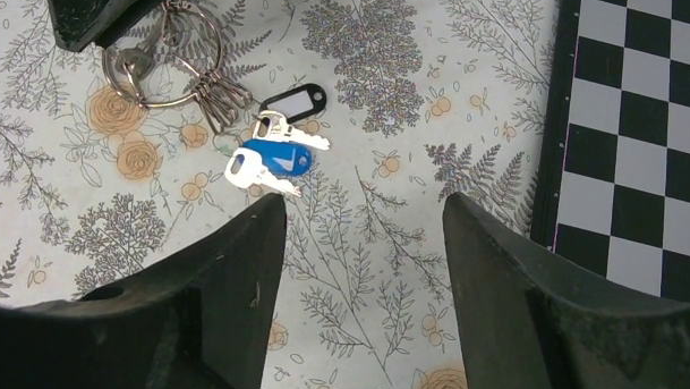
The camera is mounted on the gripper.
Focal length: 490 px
(1) Quick one: depth of the black key at [291, 106]? I need it in cm.
Solution: 34.5
(2) Is the blue key at [272, 162] less than 10 cm from the gripper's fingertips?
Solution: No.
(3) For the black key at [291, 106], what's the left/right correction for the gripper? I need it in cm.
Solution: 5.2 left
